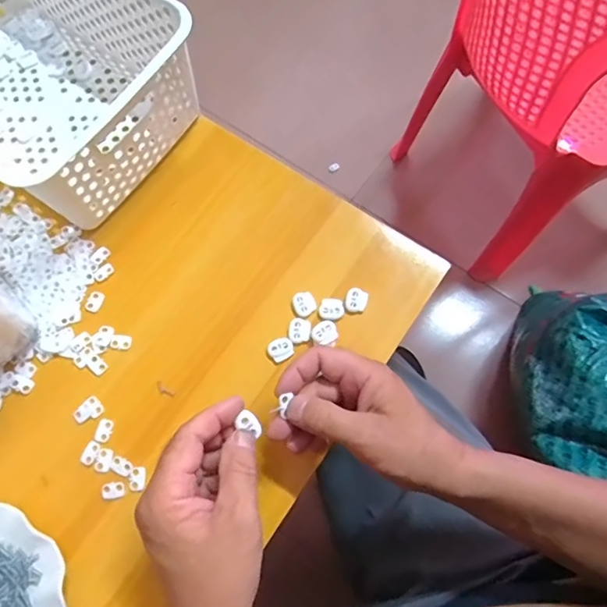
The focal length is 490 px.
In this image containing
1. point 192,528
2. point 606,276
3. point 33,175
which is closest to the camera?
point 192,528

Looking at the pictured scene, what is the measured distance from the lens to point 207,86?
1096 millimetres

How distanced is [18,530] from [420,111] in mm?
871

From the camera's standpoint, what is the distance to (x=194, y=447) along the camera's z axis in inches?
11.92

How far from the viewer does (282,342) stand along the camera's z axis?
43.2cm

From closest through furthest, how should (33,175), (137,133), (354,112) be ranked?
(137,133) < (33,175) < (354,112)

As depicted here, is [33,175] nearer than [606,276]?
Yes

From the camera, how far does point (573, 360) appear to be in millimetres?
669

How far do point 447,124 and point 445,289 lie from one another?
1.029ft

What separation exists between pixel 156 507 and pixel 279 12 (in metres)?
1.106

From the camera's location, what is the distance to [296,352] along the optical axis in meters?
0.430

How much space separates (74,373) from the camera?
1.420 ft

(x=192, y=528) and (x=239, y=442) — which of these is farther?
(x=239, y=442)

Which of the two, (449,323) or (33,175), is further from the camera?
(449,323)

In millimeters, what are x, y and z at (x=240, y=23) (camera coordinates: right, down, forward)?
(-142, -632, 1109)

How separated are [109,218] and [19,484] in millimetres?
247

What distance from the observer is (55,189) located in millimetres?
404

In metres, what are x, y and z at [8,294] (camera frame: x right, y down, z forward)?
(-0.269, -0.008, 0.448)

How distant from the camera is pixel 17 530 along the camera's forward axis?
0.379 meters

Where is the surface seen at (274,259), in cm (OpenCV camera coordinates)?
(-2.7, -4.1, 46.1)

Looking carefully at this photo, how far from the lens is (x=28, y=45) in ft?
1.769

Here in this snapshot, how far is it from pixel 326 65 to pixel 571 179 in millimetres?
512

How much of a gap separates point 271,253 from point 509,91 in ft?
1.377
